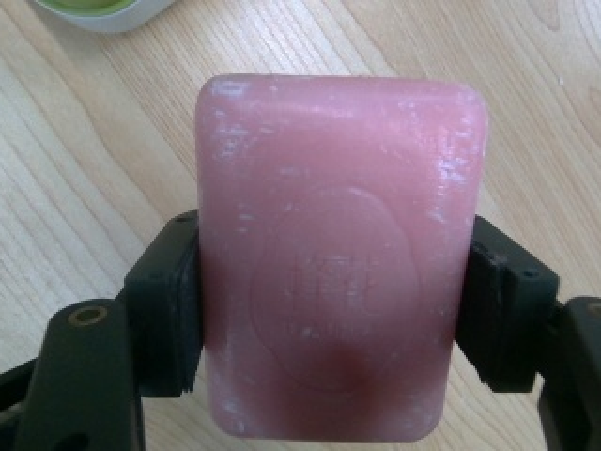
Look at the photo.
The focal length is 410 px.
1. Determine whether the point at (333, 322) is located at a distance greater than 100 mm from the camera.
Nope
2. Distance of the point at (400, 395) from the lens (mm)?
~74 mm
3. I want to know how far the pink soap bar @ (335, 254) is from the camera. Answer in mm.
~65 mm
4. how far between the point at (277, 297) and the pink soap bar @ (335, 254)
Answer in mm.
~12 mm
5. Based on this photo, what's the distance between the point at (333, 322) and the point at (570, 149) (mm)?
~157 mm
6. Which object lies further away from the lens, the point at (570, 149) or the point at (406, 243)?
The point at (570, 149)
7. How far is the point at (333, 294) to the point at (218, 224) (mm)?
~22 mm
